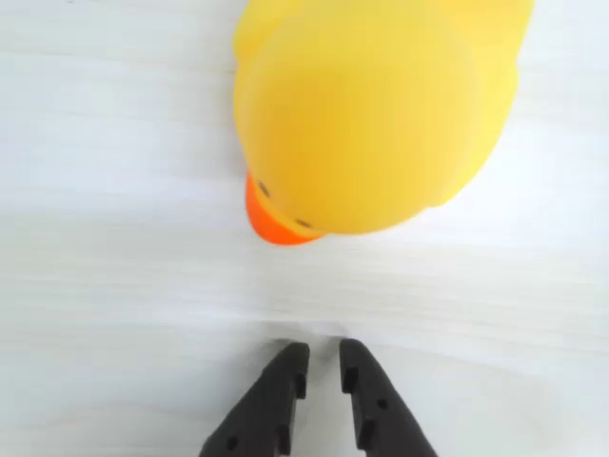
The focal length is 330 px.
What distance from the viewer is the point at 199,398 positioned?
0.126m

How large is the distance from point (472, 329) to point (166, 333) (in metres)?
0.117

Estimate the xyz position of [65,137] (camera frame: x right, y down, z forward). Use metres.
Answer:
(-0.079, -0.042, 0.123)

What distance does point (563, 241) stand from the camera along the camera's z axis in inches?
4.86

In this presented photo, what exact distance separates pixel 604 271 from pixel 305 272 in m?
0.114

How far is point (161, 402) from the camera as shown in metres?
0.126

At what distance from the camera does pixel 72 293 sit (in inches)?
4.96

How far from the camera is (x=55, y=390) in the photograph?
0.417 feet

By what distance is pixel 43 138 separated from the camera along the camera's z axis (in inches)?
4.82

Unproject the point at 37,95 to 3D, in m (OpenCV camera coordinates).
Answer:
(-0.089, -0.057, 0.122)

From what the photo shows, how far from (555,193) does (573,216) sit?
1.1 centimetres

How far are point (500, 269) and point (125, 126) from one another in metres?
0.150

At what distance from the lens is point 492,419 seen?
0.421 feet

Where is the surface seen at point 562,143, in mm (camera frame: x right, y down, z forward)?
(106, -40, 122)

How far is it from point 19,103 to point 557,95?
0.200 meters

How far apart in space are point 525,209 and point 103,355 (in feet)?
0.551

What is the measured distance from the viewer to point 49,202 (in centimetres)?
12.4

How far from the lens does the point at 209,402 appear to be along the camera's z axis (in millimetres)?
126
